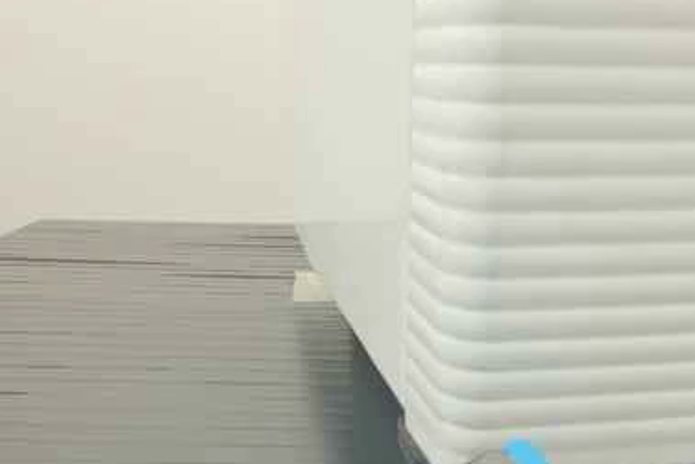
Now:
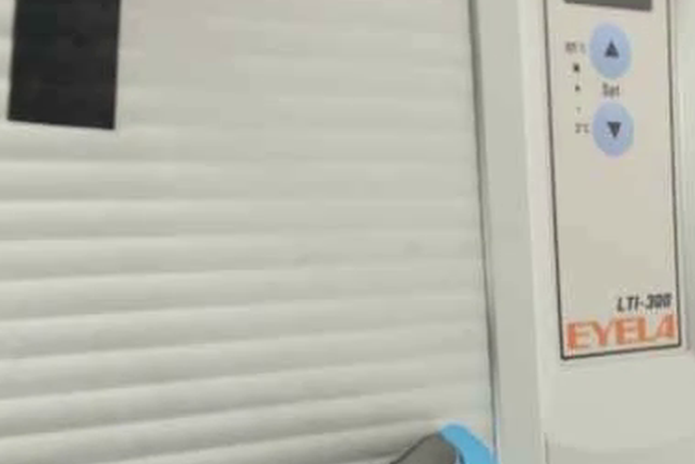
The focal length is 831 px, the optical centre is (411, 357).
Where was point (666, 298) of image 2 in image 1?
out of view
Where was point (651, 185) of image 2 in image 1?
out of view
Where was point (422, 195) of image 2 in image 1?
out of view
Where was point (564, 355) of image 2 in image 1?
out of view
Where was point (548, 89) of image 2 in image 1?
out of view
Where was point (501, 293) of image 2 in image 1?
out of view
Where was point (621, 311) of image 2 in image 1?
out of view
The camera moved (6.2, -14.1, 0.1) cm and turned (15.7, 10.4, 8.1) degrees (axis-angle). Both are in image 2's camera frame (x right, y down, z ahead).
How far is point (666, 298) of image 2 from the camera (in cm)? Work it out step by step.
In image 1: out of view, so can't triangulate
Depth ≈ 17.0 cm
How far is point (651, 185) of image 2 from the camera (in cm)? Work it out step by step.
In image 1: out of view, so can't triangulate
Depth ≈ 16.7 cm
